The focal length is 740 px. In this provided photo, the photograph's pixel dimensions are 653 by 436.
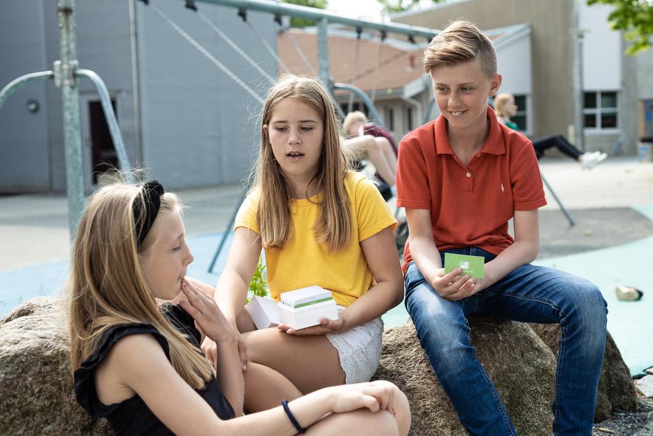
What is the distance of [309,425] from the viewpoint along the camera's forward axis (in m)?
1.84

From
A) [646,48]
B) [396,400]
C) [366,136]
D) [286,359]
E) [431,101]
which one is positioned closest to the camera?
[396,400]

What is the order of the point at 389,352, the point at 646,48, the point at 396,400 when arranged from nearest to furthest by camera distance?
the point at 396,400 < the point at 389,352 < the point at 646,48

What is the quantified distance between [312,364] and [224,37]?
4.48 m

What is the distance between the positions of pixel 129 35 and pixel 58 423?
14752 millimetres

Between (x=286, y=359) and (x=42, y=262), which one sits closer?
(x=286, y=359)

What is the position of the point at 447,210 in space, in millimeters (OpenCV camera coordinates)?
(472, -27, 2871)

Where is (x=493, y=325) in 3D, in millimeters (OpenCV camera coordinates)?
(641, 414, 2840)

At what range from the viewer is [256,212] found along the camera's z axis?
2734mm

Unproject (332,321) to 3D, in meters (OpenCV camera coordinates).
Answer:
(0.02, 0.33, 2.37)

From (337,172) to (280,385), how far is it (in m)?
0.82

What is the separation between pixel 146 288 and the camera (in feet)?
6.07

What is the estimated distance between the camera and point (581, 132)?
2603 centimetres

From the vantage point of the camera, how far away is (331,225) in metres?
2.59

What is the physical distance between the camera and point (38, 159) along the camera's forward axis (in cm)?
1673

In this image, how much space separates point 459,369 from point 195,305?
86cm

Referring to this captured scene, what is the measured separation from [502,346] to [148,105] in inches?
566

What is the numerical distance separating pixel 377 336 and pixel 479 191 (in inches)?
28.5

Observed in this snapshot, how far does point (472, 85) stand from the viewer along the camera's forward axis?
9.12ft

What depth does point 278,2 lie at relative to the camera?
608 cm

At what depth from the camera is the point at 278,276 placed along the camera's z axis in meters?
2.65

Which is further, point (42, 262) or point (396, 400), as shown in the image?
point (42, 262)

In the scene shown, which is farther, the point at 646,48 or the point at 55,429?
the point at 646,48
